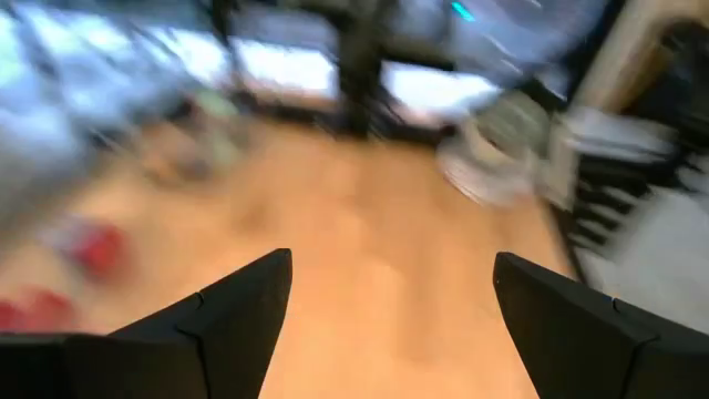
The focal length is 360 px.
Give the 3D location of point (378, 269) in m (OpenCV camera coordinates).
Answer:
(0.027, 0.089, 0.478)

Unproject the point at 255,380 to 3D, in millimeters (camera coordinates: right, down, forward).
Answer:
(-23, 41, 82)

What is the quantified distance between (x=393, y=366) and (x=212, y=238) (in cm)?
29.2

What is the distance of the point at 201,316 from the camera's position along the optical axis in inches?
2.53

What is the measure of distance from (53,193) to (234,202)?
25.0 cm

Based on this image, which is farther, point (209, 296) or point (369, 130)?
point (369, 130)

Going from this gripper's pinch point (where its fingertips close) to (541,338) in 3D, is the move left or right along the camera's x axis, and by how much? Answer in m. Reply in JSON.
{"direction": "right", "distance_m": 0.032}

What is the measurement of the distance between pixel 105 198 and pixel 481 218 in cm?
58.0

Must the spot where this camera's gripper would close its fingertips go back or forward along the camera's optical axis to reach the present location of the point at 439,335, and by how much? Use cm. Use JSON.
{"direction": "forward", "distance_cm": 30.0}

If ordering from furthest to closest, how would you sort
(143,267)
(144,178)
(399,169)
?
(399,169) > (144,178) > (143,267)

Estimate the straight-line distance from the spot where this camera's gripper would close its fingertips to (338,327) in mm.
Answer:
323

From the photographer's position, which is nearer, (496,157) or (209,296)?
(209,296)

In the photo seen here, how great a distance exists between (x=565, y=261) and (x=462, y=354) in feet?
0.796

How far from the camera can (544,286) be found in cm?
8.1

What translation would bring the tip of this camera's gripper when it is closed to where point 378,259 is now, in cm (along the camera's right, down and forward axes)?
(1.8, 5.8, 38.0)

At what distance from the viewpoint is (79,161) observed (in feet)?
1.873

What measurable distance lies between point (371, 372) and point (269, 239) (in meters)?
0.227

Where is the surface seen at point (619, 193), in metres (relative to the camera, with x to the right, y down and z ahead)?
(0.518, -0.019, 0.702)

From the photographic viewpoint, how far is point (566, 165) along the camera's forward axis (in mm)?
608

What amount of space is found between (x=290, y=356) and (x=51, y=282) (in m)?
0.298

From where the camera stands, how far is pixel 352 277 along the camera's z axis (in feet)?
1.522

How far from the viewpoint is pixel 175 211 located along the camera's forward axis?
1.724 ft

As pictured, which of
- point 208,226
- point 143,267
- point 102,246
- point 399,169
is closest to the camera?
point 102,246

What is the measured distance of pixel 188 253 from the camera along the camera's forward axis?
0.468 m

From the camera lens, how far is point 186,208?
53.2 cm

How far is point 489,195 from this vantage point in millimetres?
591

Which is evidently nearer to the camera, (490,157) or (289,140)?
(490,157)
